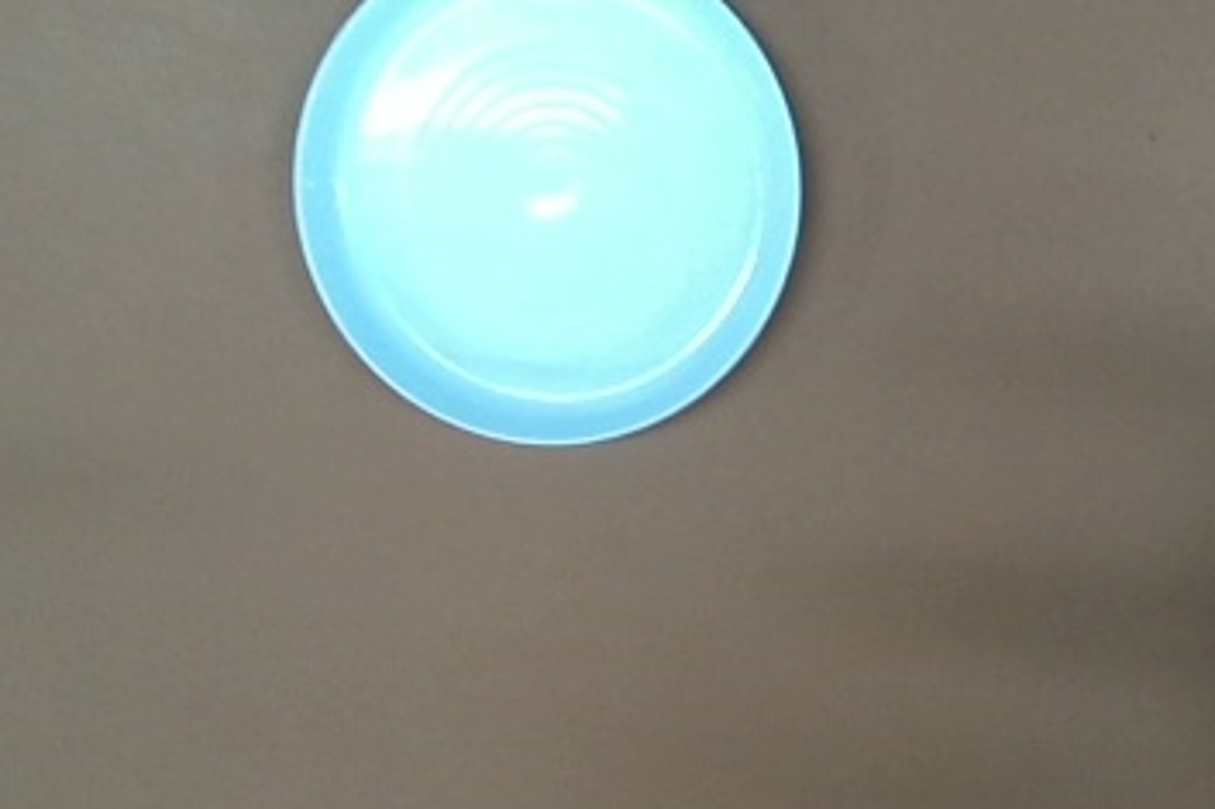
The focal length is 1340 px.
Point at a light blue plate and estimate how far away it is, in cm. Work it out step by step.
Position in the image: (545, 146)
Edge pixels: (297, 185), (800, 185)
Apparent size = 800 − 297 = 503 px
Real size ≈ 18.4 cm
Distance from the camera = focal length × real size / apparent size = 1340 × 18.4 / 503 = 49.0 cm
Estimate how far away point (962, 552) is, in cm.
52.4
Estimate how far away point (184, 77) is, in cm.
49.8
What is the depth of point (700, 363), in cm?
50.1
